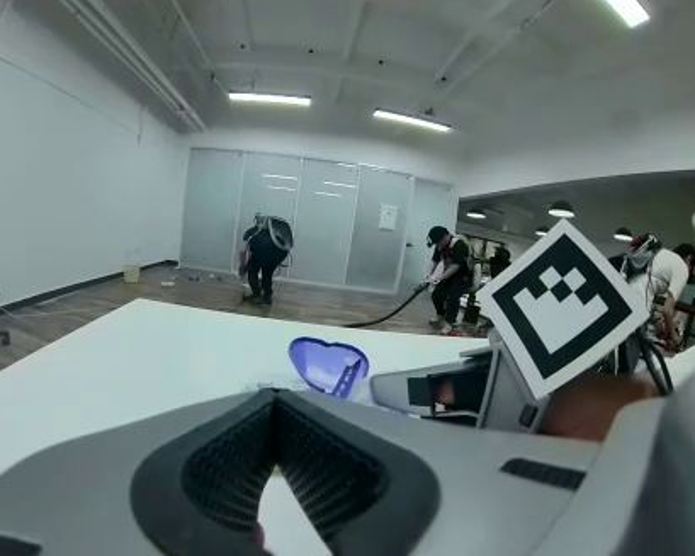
camera depth of the lid at (325,364):
0.30 m
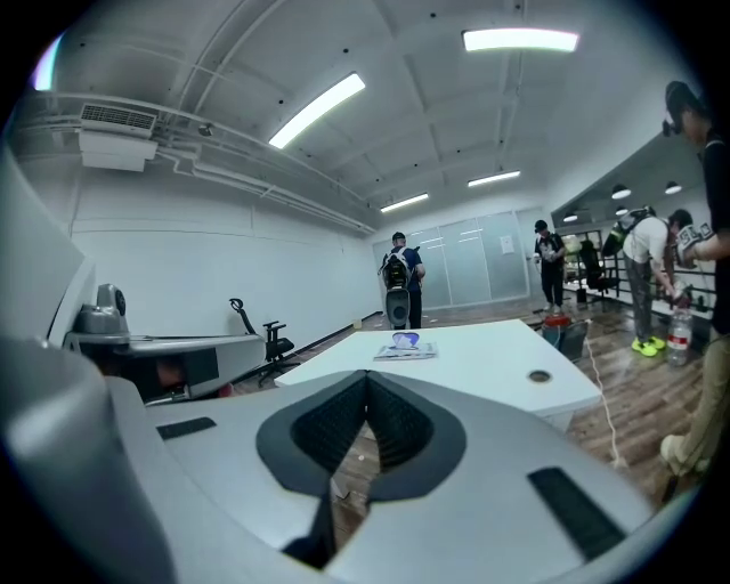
camera depth of the pack at (405,349):
0.58 m
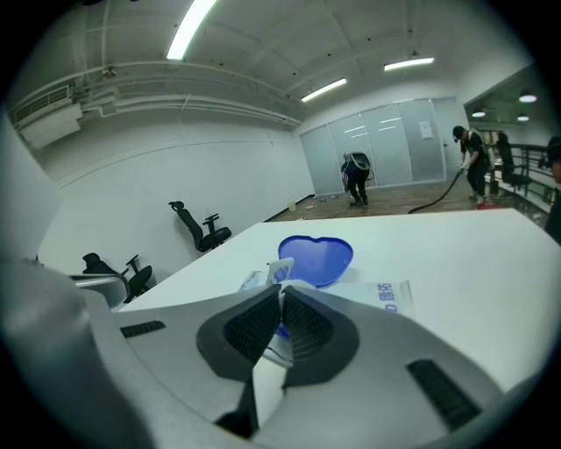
camera depth of the lid at (320,257):
0.18 m
